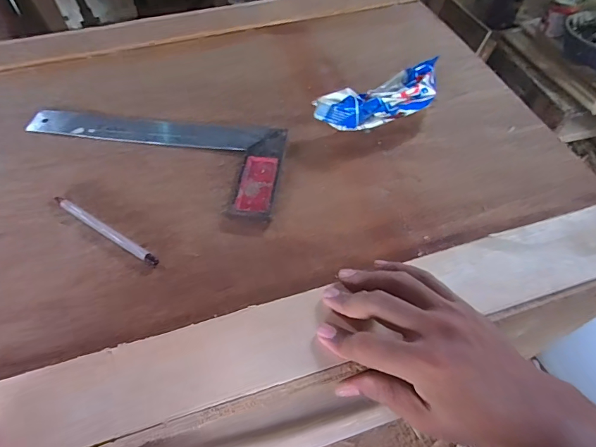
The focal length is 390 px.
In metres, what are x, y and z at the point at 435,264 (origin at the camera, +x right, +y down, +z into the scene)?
(0.122, 0.037, 0.350)

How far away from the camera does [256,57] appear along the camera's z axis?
1.765ft

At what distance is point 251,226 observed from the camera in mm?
375

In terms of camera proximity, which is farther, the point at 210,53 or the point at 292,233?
the point at 210,53

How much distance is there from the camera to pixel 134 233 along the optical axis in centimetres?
37.7

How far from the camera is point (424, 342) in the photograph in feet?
0.843

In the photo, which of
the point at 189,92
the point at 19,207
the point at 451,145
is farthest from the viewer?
the point at 189,92

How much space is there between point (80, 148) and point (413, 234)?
0.368 metres

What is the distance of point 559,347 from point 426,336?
1830 millimetres

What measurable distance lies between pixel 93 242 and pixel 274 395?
220mm

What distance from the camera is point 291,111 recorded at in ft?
1.546

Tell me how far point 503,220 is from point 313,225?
0.187m

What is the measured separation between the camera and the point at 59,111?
47.3cm

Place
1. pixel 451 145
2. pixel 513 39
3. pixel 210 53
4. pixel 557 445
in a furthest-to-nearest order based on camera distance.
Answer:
pixel 513 39 → pixel 210 53 → pixel 451 145 → pixel 557 445

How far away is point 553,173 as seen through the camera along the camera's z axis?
1.392ft

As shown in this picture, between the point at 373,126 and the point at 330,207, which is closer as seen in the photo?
the point at 330,207

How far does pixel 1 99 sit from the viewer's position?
18.74 inches

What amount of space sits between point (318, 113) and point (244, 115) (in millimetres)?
94

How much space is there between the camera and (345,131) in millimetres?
450

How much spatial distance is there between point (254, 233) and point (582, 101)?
1.526m

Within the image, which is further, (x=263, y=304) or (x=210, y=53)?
(x=210, y=53)

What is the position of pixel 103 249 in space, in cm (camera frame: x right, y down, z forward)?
(-17.9, 2.4, 36.2)

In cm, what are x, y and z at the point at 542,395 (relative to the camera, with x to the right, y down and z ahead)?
(16.6, 11.7, 26.7)
